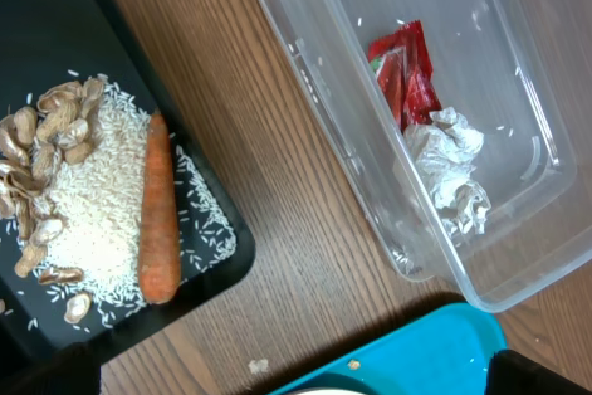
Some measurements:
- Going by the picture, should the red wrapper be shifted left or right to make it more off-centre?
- right
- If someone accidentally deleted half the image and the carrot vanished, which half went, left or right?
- left
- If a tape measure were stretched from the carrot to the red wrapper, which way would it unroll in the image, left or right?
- right
